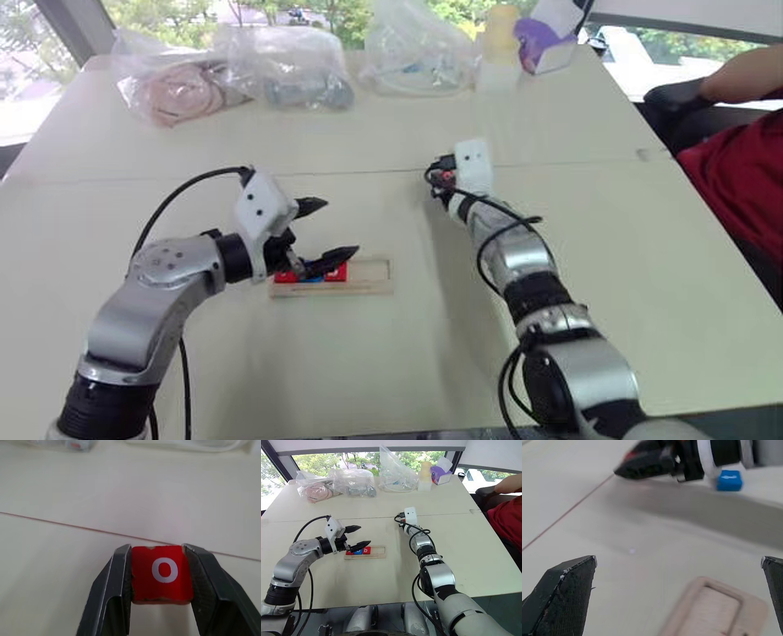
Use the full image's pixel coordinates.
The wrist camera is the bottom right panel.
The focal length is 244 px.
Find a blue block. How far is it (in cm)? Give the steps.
Location: (729, 480)
Endpoints: (716, 480), (742, 480)
Size in pixels = 742 - 716 = 26 px
Physical size ~ 2.8 cm
Depth = focal length * physical size / size in pixels = 244 * 2.8 / 26 = 26.3 cm
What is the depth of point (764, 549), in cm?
21.5
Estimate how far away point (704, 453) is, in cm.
21.9
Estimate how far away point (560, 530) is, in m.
0.246
